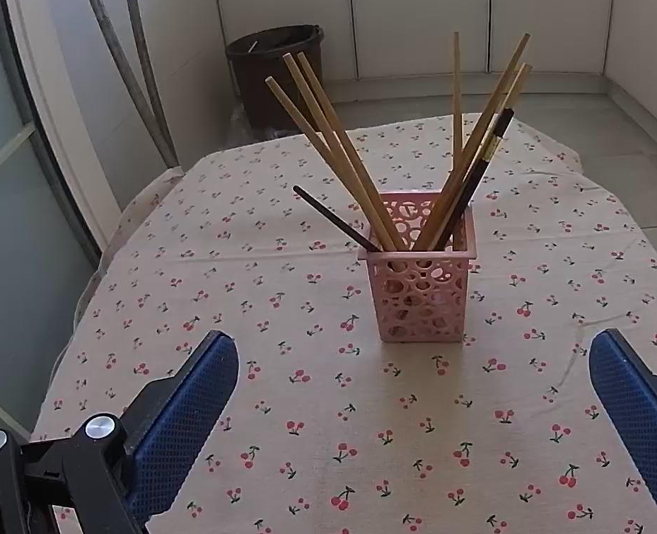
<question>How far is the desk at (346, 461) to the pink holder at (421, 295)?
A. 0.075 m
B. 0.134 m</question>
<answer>B</answer>
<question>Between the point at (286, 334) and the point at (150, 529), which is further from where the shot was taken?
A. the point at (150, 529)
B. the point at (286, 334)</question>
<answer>B</answer>
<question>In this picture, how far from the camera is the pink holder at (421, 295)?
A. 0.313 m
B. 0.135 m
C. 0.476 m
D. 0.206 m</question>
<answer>A</answer>
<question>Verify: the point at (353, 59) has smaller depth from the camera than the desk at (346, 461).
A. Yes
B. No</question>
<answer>B</answer>
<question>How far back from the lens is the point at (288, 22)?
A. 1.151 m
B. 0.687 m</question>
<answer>A</answer>
